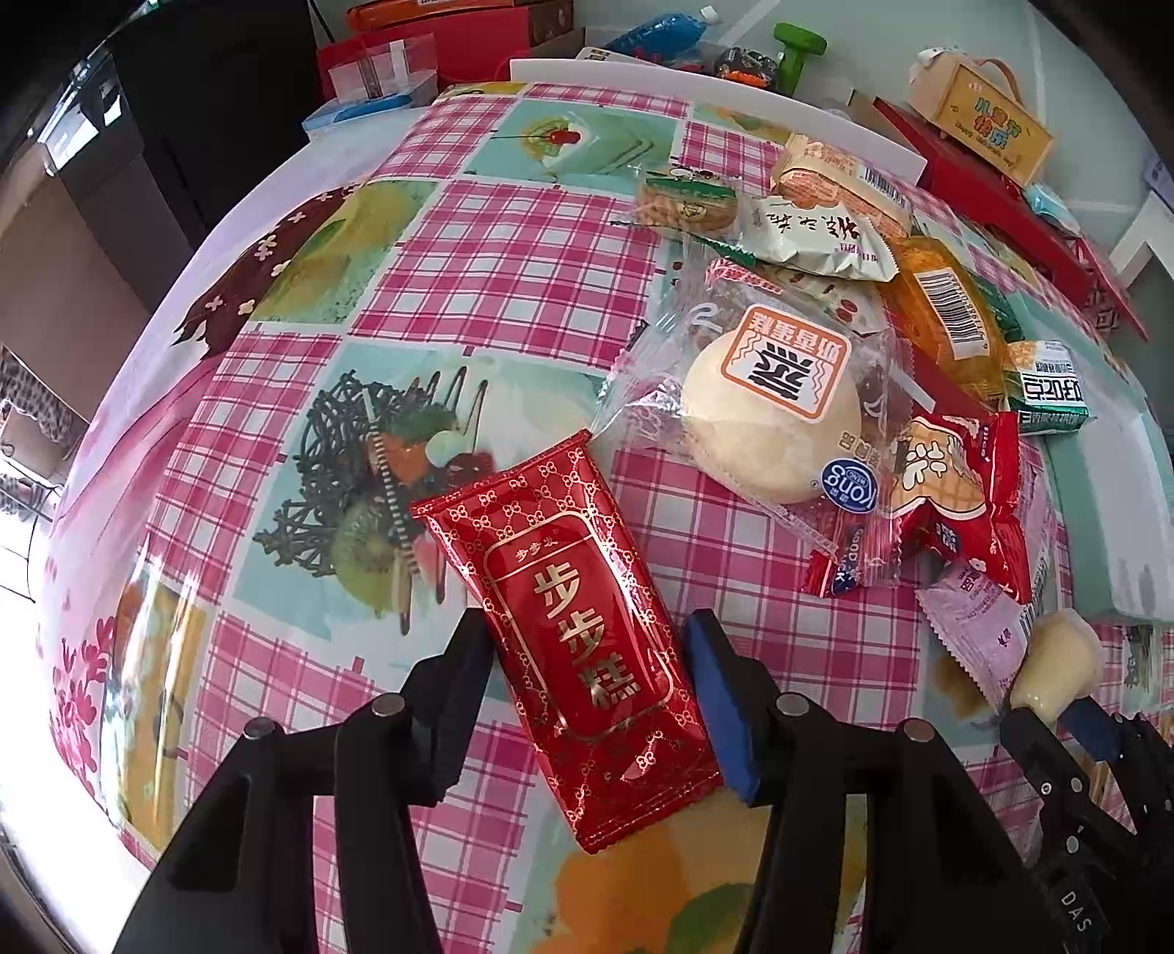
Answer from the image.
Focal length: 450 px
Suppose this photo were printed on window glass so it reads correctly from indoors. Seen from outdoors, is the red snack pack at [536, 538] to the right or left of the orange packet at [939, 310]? right
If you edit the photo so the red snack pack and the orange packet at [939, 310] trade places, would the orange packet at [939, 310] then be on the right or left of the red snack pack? left
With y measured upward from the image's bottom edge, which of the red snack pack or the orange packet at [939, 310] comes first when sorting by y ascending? the red snack pack
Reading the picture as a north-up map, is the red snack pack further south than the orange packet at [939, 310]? yes
